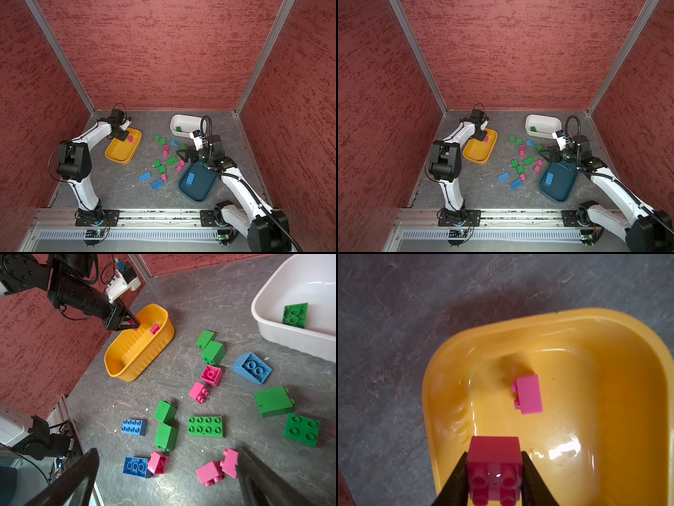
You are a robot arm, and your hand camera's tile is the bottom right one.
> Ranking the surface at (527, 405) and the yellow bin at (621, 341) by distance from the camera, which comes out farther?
surface at (527, 405)
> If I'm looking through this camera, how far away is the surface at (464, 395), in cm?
15.6
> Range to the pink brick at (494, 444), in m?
0.093
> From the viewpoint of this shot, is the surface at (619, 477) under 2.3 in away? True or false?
false
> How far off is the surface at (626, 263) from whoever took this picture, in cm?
13.8
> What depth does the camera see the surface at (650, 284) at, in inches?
5.4
